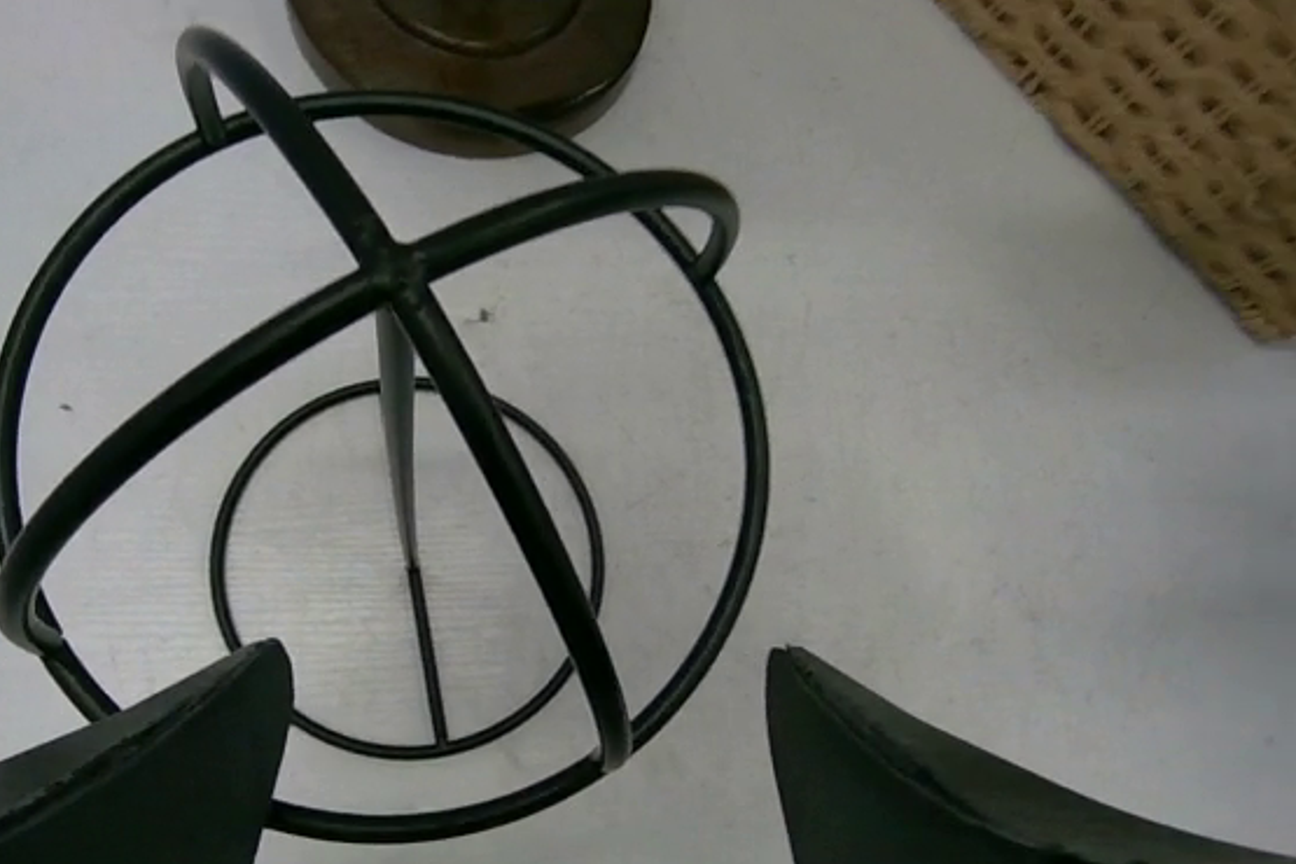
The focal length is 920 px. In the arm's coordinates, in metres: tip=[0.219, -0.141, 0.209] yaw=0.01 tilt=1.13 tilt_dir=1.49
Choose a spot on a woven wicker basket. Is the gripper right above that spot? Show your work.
Woven wicker basket: at (1178, 82)
Spot straight below the gripper: (531, 660)
Offset right in the image ~ 0.289 m
Offset up in the image ~ 0.268 m
Image right, in the arm's axes = (cos(yaw), sin(yaw)) = (cos(0.01), sin(0.01)) = (1.000, 0.010)
Image up, in the arm's axes = (-sin(yaw), cos(yaw)) = (-0.010, 1.000)
Move = offset right * image right + offset up * image up = 0.289 * (1.000, 0.010) + 0.268 * (-0.010, 1.000) = (0.286, 0.271) m
New position = tip + move = (0.219, -0.141) + (0.286, 0.271) = (0.505, 0.130) m
Distance to move = sqrt(0.286**2 + 0.271**2) = 0.394 m
Lined up (within 0.02 m)? 0.394 >= 0.02, so no
